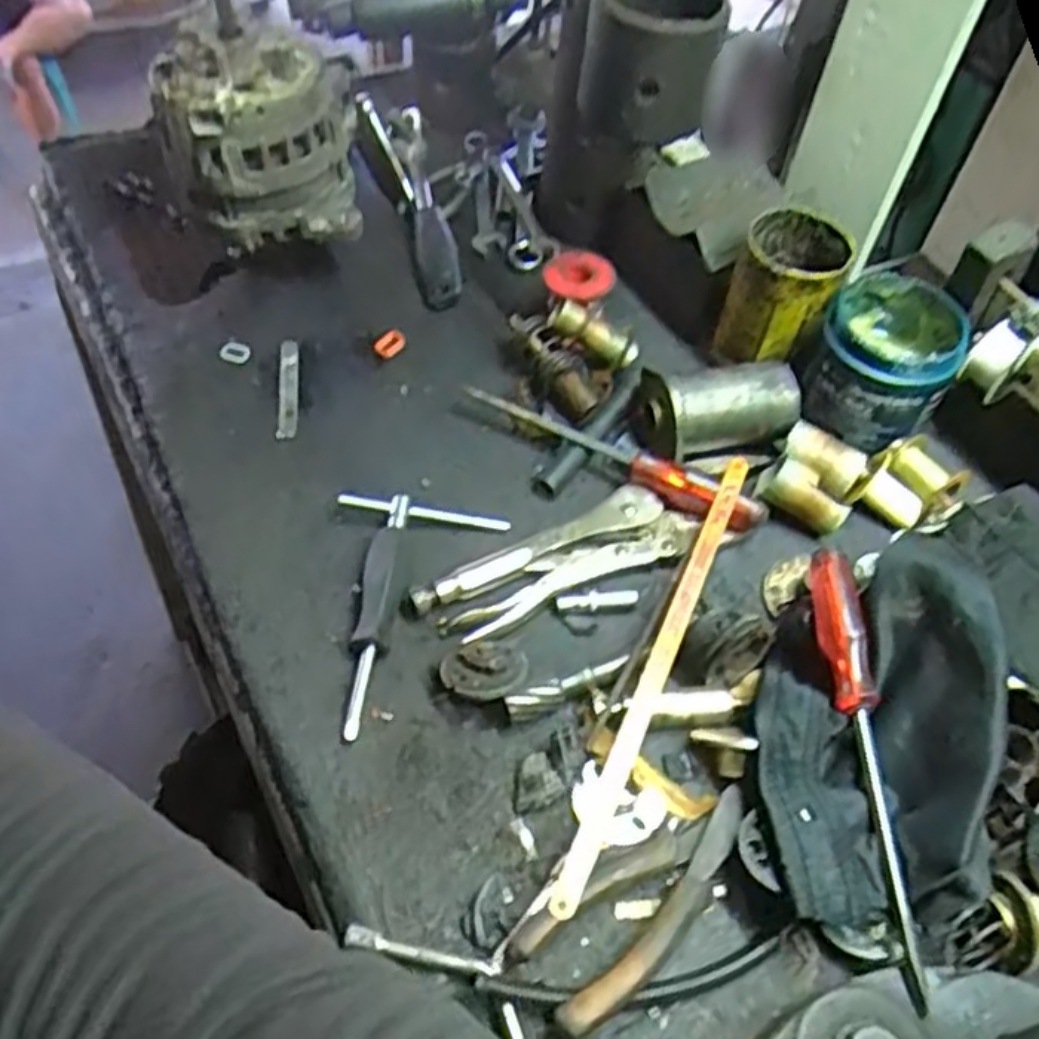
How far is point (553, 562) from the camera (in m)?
0.570
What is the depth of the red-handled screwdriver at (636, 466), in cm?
62.1
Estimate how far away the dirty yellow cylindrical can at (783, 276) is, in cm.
66.1
